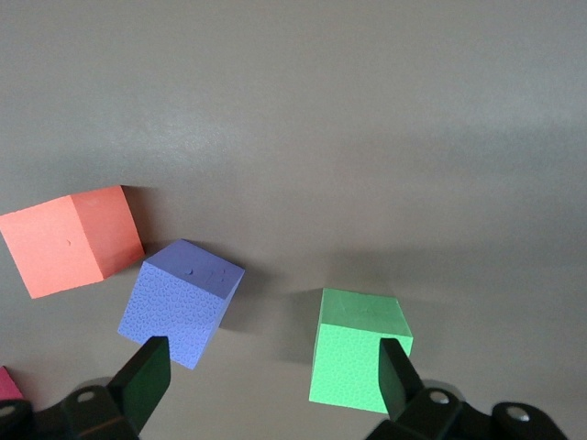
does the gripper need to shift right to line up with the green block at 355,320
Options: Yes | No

Yes

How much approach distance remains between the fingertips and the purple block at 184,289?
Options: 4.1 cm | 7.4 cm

7.4 cm

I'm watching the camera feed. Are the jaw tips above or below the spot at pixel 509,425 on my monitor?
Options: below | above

above

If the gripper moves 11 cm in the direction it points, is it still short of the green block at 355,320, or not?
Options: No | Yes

No

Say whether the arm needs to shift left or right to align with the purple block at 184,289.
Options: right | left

left

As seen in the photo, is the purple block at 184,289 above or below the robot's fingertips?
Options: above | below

above

